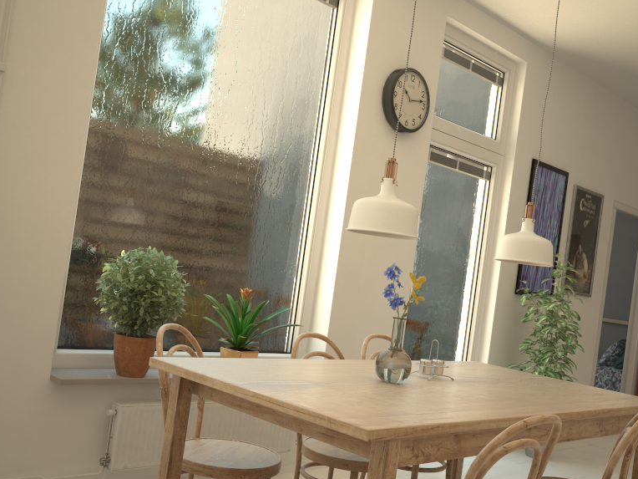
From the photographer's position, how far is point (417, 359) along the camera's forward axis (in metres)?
4.82

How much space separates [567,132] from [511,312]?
1.51 meters

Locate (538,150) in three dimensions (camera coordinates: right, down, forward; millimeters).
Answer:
(1622, -660, 5481)

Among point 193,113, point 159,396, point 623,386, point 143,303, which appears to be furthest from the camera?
point 623,386

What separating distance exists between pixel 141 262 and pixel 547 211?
3506 millimetres

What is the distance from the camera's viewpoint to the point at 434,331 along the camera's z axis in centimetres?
493

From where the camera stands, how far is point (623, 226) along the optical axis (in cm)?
863

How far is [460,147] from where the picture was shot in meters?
4.93

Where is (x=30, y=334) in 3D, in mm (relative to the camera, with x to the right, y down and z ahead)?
(-1122, 371, 2882)

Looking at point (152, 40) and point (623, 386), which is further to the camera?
point (623, 386)

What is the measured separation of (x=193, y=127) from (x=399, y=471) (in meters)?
2.25

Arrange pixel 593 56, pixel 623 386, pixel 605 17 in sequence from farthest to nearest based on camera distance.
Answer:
pixel 623 386 > pixel 593 56 > pixel 605 17

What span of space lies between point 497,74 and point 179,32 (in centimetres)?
261

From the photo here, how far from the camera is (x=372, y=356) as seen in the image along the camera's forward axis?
3.36m

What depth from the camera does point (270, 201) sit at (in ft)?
12.9

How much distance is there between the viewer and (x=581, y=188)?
5958 mm

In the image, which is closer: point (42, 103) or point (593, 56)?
point (42, 103)

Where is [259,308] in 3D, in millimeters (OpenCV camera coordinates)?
(-285, 332, 3535)

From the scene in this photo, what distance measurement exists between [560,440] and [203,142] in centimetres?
215

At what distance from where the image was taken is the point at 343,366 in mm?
2640

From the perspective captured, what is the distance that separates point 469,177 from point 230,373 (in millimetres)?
3327

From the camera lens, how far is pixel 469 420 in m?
1.90
